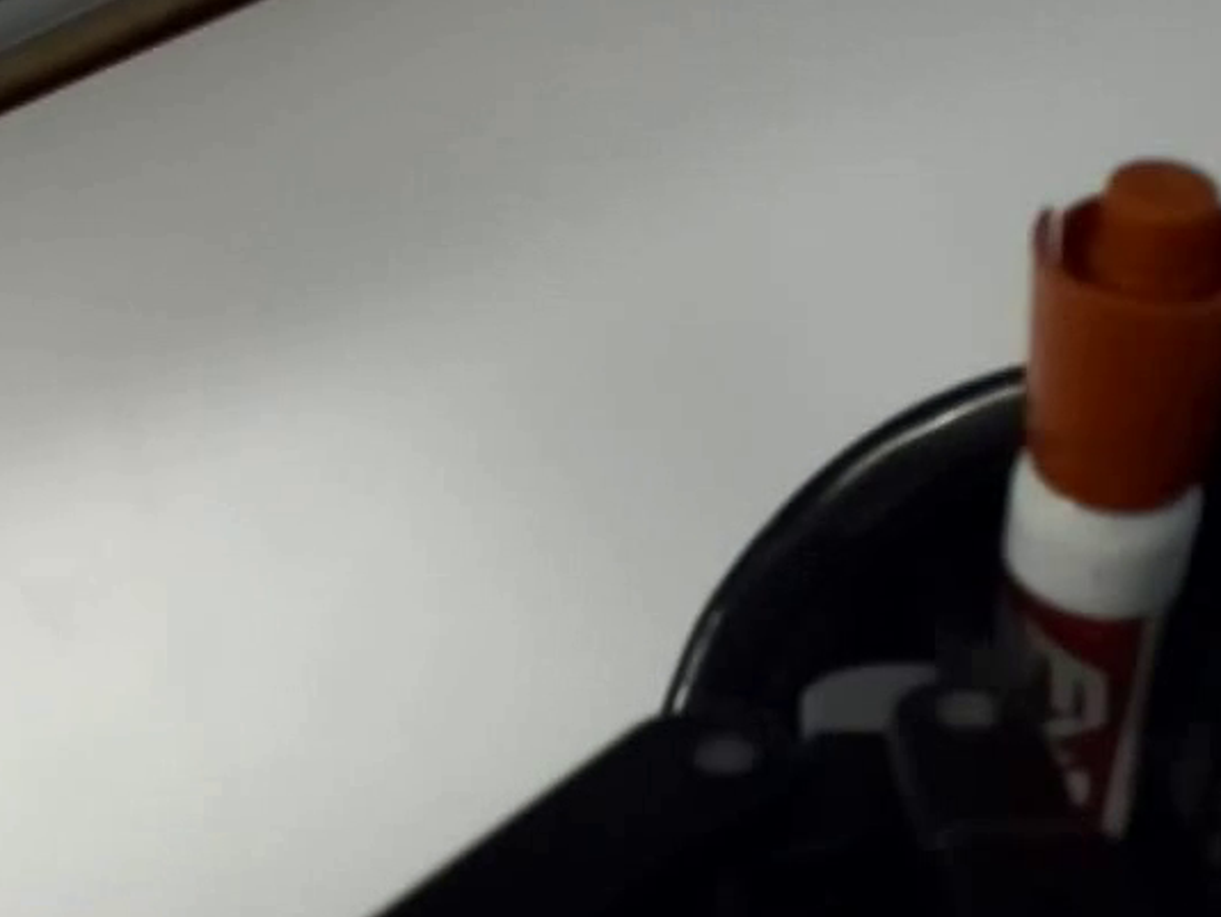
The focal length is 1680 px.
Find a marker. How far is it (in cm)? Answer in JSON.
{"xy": [1153, 261], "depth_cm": 13.3}
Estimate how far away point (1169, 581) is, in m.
0.154
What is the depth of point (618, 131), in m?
0.272
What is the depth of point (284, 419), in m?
0.276
